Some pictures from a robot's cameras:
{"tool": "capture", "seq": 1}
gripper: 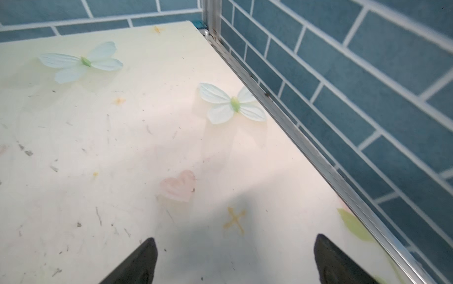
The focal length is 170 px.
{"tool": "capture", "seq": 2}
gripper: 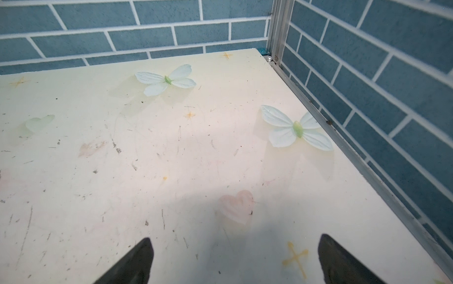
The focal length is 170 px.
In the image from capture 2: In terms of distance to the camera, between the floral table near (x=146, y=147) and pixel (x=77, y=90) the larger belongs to pixel (x=77, y=90).
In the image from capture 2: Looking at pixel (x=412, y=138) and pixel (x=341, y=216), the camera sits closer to pixel (x=341, y=216).
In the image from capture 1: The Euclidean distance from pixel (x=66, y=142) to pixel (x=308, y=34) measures thirty-three centimetres.
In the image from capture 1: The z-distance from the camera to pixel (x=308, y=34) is twenty-three centimetres.
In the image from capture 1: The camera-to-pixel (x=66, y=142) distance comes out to nineteen centimetres.
